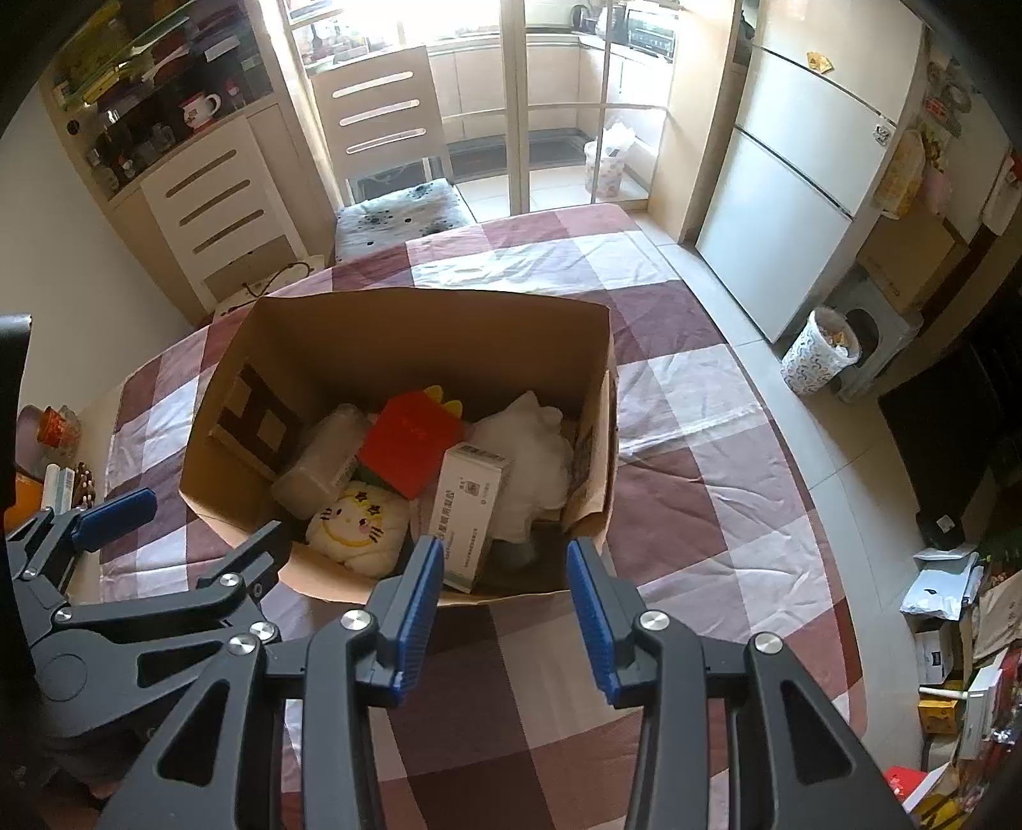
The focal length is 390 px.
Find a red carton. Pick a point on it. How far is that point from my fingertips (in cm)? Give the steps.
Where the fingertips would meet: pixel (505, 550), depth ≈ 12.9 cm
Red carton: pixel (409, 444), depth ≈ 24.0 cm
Forward = object depth − fingertip depth = 24.0 − 12.9 = 11.1 cm
Right of the fingertips ≈ -5.9 cm
Down from the fingertips ≈ -3.5 cm
Straight-line distance = √(forward² + right² + down²) = √(11.1² + (-5.9)² + (-3.5)²) = 13.0 cm
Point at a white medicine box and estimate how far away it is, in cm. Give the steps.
Location: (470, 511)
Edges: (432, 509), (490, 524)
Size in pixels = √((490 − 432)² + (524 − 509)²) = 60 px
Real size ≈ 3.8 cm
Distance = focal length × real size ÷ size in pixels = 390 × 3.8 ÷ 60 = 24.7 cm
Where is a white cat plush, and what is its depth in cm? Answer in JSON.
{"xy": [358, 527], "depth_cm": 25.0}
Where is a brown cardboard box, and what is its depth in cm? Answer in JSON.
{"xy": [409, 332], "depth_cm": 23.8}
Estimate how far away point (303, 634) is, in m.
0.285
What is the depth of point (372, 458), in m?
0.246
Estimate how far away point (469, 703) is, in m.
0.261
